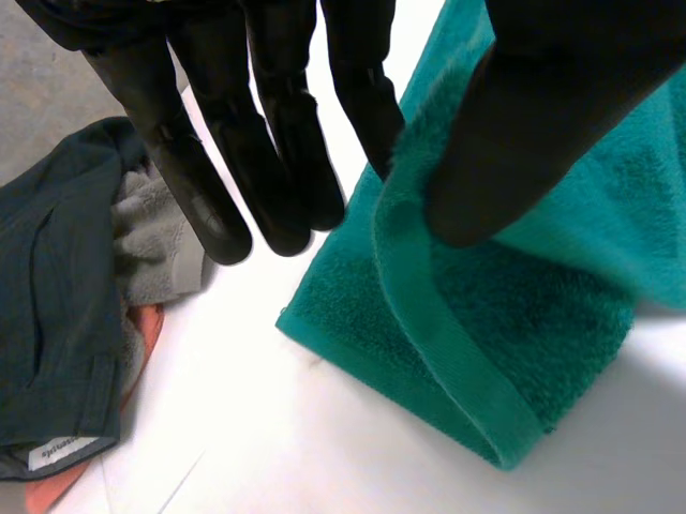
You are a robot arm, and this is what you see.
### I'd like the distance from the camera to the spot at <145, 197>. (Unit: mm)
It's 350 millimetres away.

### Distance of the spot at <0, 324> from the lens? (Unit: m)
I'd say 0.296 metres.

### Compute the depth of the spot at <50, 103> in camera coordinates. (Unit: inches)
Depth: 22.6 inches.

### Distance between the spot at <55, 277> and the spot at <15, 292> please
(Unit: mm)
Roughly 28 millimetres.

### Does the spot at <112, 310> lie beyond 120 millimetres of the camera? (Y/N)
Y

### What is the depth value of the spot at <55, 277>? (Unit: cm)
It's about 30.5 centimetres away.

